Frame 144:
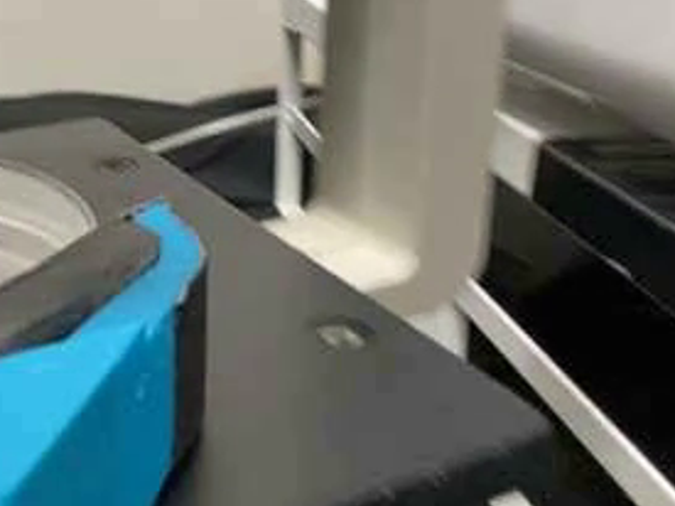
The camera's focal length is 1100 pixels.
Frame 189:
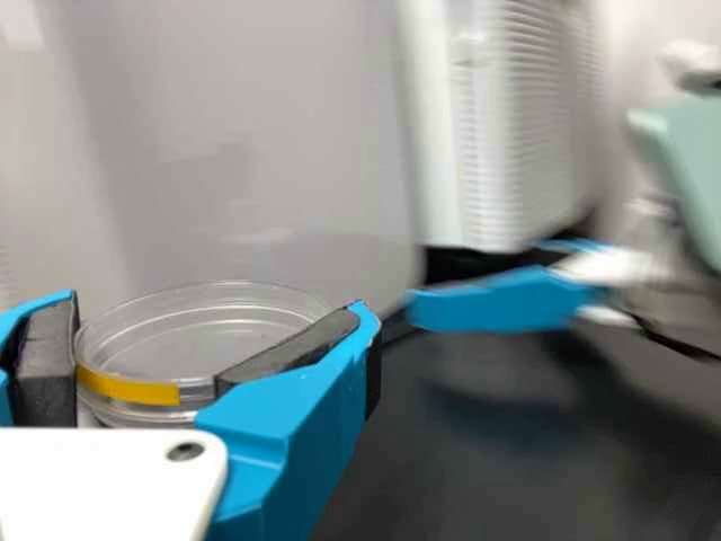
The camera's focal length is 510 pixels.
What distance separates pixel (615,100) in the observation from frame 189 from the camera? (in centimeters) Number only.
53.4
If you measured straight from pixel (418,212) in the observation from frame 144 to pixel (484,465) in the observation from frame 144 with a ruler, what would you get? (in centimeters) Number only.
8.8
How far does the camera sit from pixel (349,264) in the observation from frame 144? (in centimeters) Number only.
26.8
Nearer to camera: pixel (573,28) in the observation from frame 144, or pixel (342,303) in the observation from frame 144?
pixel (342,303) in the observation from frame 144
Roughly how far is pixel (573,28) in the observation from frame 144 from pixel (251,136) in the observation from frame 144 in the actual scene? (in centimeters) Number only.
51.0
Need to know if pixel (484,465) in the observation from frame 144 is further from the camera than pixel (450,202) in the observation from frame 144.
No.
